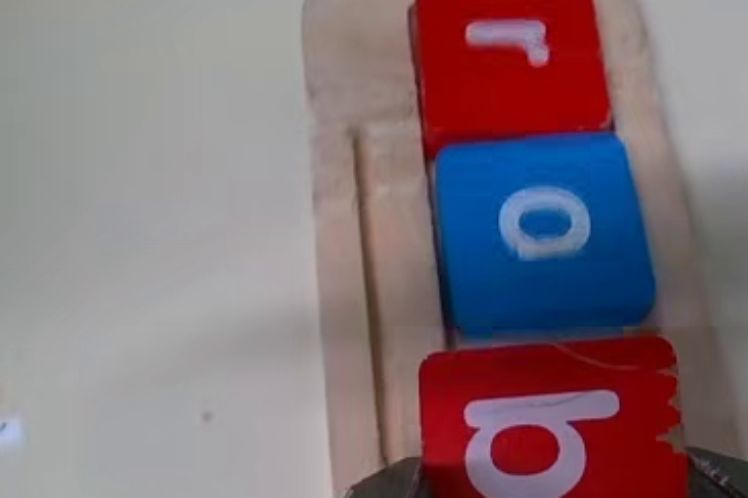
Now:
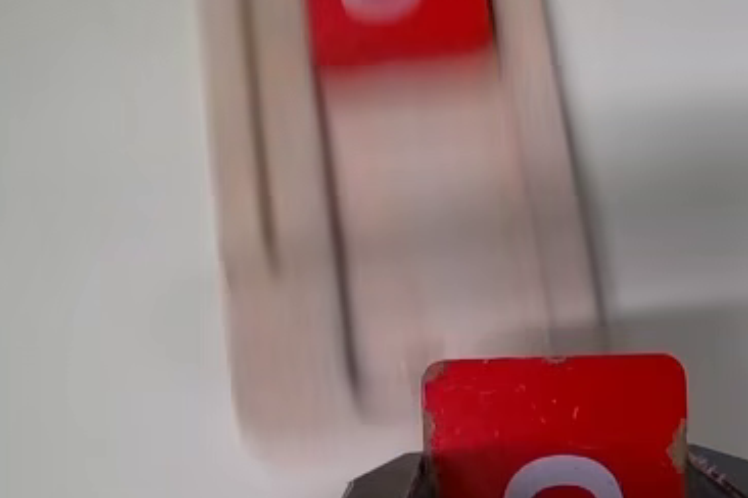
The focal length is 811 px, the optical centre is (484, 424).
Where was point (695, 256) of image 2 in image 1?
out of view
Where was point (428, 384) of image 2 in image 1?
moved
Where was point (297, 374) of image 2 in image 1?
out of view
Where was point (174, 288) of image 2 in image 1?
out of view
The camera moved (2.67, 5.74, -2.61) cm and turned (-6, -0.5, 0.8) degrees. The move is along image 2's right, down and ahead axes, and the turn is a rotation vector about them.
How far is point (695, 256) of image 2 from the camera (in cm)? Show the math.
In image 1: out of view, so can't triangulate
Estimated depth ~ 15.0 cm
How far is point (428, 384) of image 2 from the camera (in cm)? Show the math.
In image 1: it moved, so can't triangulate
Estimated depth ~ 9.7 cm
